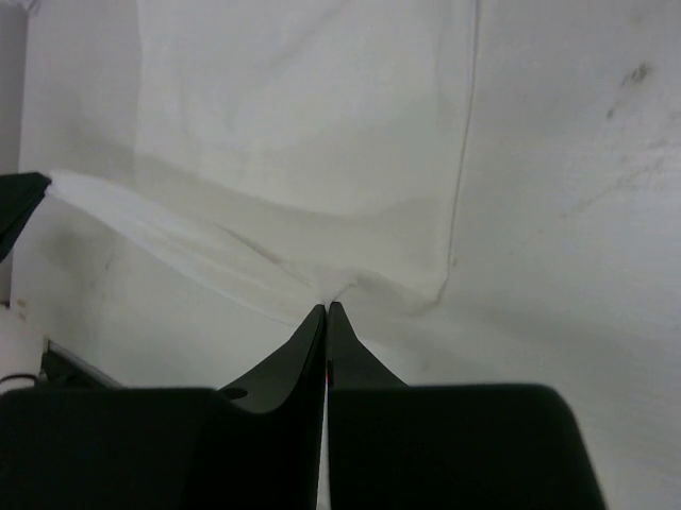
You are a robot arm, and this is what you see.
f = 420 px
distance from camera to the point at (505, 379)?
Approximately 21.1 cm
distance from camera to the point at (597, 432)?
Approximately 18.8 cm
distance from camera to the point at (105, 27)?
Approximately 44.8 cm
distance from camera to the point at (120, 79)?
Approximately 43.0 cm
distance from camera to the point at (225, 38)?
Approximately 33.4 cm
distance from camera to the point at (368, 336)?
Approximately 25.7 cm
